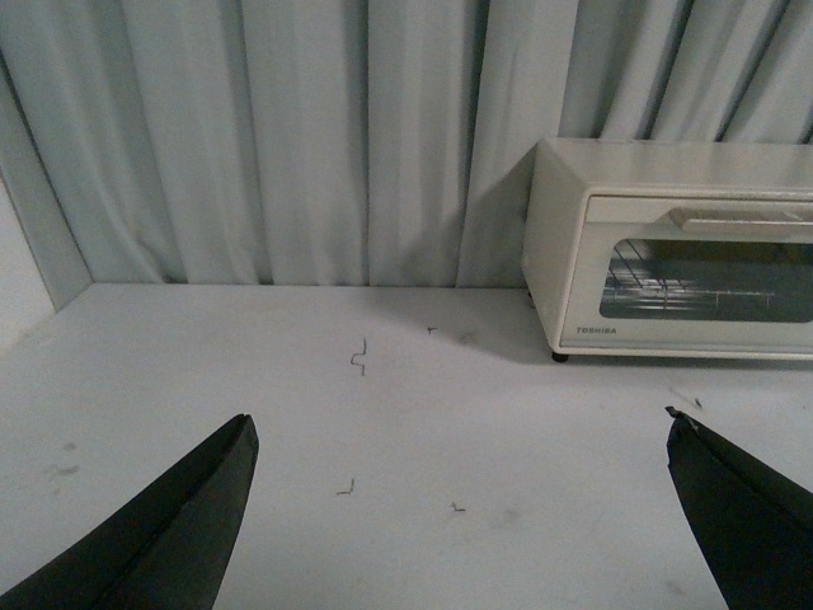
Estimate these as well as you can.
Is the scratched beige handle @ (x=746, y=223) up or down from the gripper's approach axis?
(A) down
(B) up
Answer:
(A) down
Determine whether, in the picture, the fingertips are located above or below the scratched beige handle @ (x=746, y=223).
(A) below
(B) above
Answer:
(A) below
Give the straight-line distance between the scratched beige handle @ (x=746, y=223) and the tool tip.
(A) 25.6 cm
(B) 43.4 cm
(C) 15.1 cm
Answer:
(B) 43.4 cm
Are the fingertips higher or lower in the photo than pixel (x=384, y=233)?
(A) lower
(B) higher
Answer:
(A) lower
